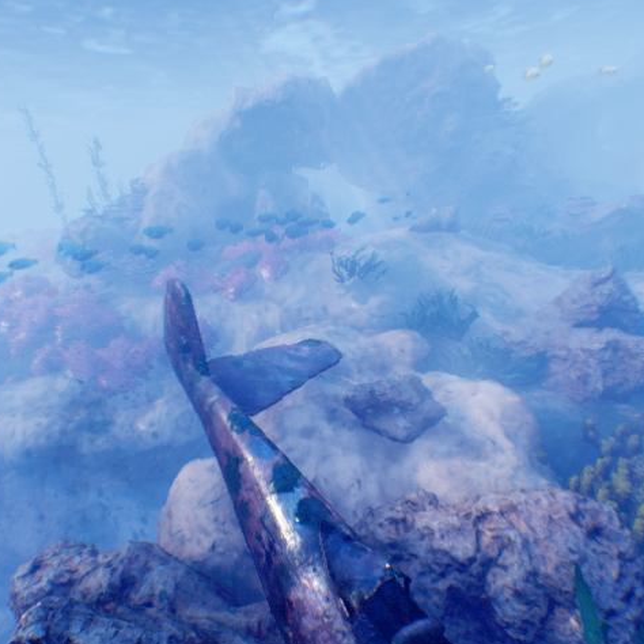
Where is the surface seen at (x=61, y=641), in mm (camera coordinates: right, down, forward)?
(-1829, 2249, 2778)

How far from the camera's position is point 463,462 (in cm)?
673

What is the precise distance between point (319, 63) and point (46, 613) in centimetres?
4165

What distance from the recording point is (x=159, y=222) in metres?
17.8

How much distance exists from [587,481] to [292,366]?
4.60 meters

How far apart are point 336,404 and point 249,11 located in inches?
913

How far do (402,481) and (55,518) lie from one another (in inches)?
426

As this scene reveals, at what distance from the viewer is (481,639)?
467 centimetres

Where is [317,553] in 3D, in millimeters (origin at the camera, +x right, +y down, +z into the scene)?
(-54, 2138, 3885)

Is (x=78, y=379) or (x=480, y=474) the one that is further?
(x=78, y=379)

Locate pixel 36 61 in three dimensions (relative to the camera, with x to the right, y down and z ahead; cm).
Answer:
(-1771, -1597, 2641)

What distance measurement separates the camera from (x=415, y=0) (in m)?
25.3

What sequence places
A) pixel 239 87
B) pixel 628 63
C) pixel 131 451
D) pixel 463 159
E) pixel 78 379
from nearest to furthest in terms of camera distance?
pixel 131 451, pixel 78 379, pixel 239 87, pixel 463 159, pixel 628 63

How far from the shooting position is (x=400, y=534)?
5.04 meters

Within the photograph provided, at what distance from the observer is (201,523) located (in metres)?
5.76

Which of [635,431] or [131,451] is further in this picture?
[131,451]

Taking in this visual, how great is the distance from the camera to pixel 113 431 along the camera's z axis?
37.6 ft

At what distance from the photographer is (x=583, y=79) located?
33332 millimetres

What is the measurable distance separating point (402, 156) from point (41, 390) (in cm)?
1961

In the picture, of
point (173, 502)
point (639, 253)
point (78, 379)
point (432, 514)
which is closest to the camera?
point (432, 514)

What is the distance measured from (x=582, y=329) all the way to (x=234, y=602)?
29.6 feet

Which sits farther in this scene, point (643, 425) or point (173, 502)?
point (643, 425)

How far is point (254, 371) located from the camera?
7.16 m
